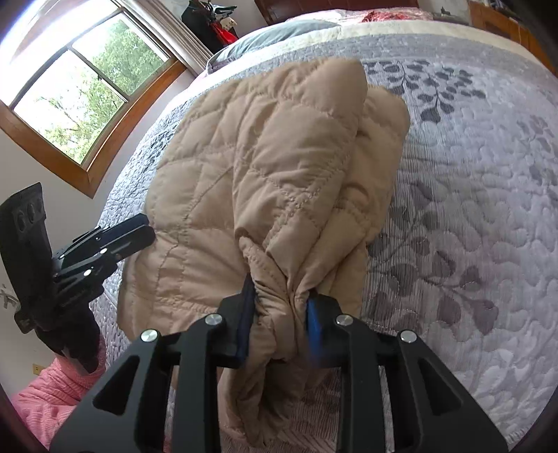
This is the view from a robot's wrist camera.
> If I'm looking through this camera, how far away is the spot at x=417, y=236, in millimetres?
approximately 138mm
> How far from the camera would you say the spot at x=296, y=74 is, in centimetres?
approximately 12cm
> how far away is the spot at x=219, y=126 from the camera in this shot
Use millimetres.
approximately 162mm
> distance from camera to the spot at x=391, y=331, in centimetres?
approximately 12cm
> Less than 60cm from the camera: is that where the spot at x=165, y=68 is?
no
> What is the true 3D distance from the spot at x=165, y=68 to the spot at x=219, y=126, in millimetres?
approximately 2127mm
